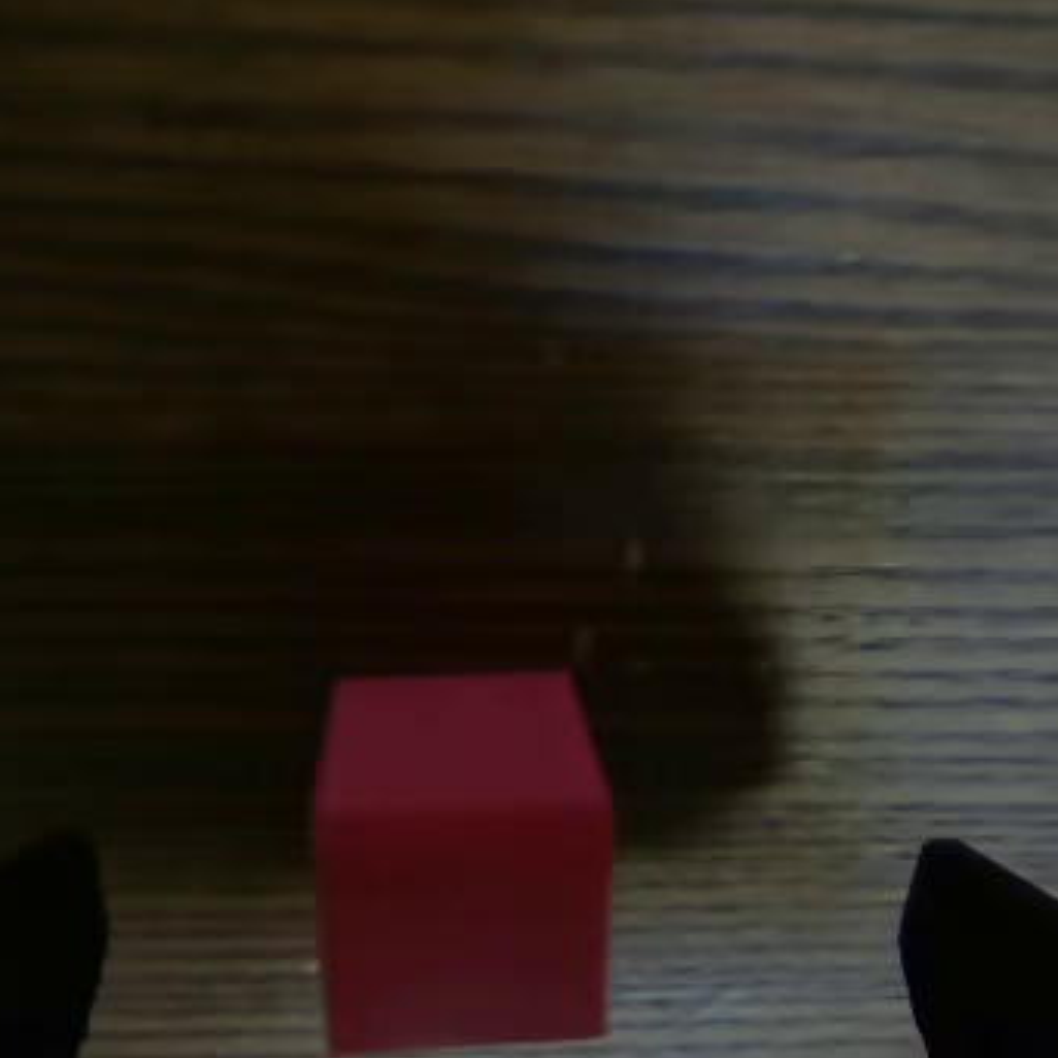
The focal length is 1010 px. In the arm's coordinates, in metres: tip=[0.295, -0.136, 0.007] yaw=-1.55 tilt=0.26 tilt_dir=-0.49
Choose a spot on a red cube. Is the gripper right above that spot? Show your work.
Red cube: at (462, 802)
Spot straight below the gripper: (494, 899)
Offset right in the picture ≈ -0.004 m
Offset up in the picture ≈ 0.015 m
Picture right, in the arm's axes = (cos(yaw), sin(yaw)) = (cos(-1.55), sin(-1.55)) = (0.021, -1.000)
Picture up, in the arm's axes = (-sin(yaw), cos(yaw)) = (1.000, 0.021)
Move = offset right × picture right + offset up × picture up = -0.004 × (0.021, -1.000) + 0.015 × (1.000, 0.021) = (0.015, 0.004) m
Target = tip + move = (0.295, -0.136) + (0.015, 0.004) = (0.310, -0.132) m
Length of the move = √(0.015² + 0.004²) = 0.016 m
Lined up (within 0.02 m)? 0.016 < 0.02, so yes
